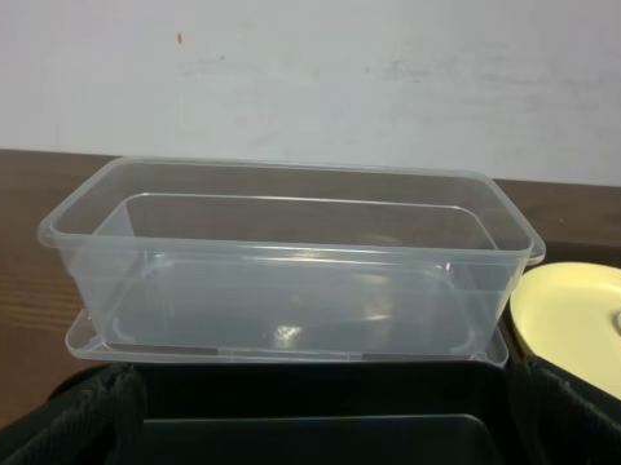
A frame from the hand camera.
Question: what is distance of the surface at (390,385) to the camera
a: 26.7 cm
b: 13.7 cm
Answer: a

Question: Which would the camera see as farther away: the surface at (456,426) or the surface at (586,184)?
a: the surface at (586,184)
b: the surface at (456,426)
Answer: a

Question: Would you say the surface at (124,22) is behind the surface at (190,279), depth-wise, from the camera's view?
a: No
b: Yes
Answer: b

